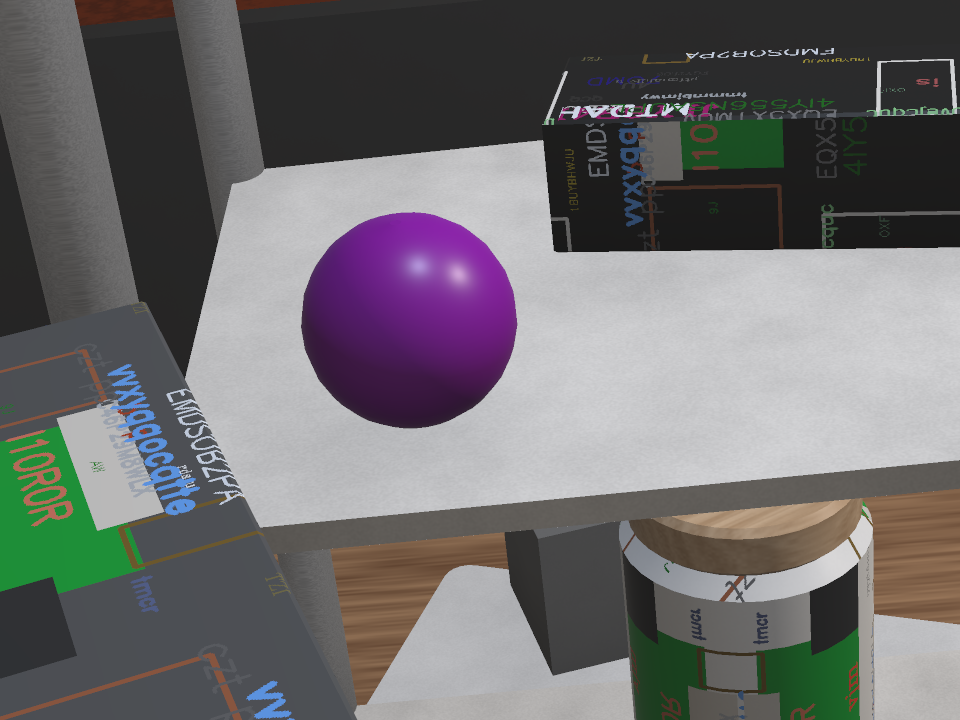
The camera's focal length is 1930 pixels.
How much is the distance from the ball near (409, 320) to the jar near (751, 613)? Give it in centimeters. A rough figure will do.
about 16 cm
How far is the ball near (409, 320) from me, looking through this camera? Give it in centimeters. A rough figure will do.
about 40 cm
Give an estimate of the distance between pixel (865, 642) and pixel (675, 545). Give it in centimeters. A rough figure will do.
about 7 cm
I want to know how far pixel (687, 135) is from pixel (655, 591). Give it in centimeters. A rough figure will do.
about 13 cm
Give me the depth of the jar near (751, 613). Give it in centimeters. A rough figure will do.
about 51 cm
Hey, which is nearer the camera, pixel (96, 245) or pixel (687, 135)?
pixel (96, 245)
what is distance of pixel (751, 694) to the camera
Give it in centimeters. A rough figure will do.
about 52 cm
